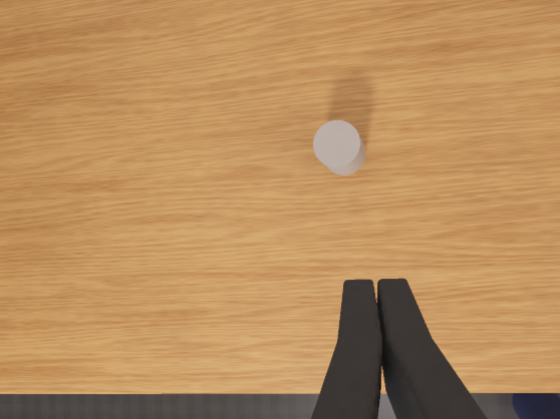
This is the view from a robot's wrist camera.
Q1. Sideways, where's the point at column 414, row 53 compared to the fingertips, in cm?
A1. For the fingers to line up with the point at column 414, row 53, the hand should shift 5.3 cm right.

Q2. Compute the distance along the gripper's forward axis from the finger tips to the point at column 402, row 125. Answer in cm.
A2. The along-axis distance from the fingertips to the point at column 402, row 125 works out to 24.3 cm.

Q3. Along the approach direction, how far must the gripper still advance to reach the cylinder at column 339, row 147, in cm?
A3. Along where the gripper points, the separation between its tips and the cylinder at column 339, row 147 is 20.7 cm.

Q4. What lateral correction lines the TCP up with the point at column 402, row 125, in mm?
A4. Centering the tool tip on the point at column 402, row 125 calls for a sideways translation of 44 mm right.

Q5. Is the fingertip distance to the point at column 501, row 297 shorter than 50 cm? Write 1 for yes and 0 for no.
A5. 1

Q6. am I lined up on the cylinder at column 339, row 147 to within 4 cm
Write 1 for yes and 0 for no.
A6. 1

